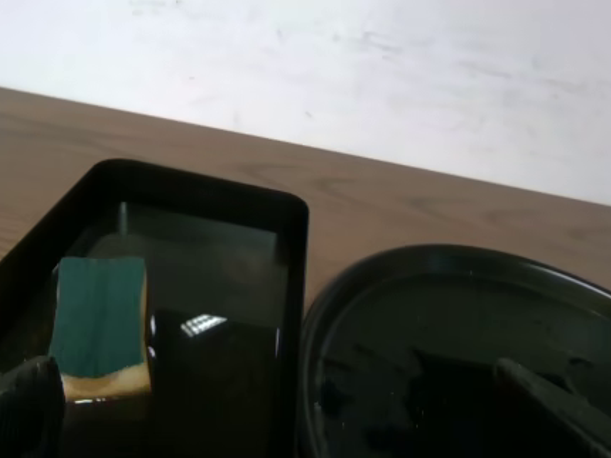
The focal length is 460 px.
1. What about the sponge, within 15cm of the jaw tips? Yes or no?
no
